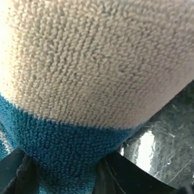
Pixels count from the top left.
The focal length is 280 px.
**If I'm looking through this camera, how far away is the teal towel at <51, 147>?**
9.7 centimeters

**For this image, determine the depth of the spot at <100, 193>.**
9.5 centimeters

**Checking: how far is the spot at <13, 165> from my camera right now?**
9.3 centimeters

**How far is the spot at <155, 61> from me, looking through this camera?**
7.3 centimeters

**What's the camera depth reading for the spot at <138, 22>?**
6.5 centimeters

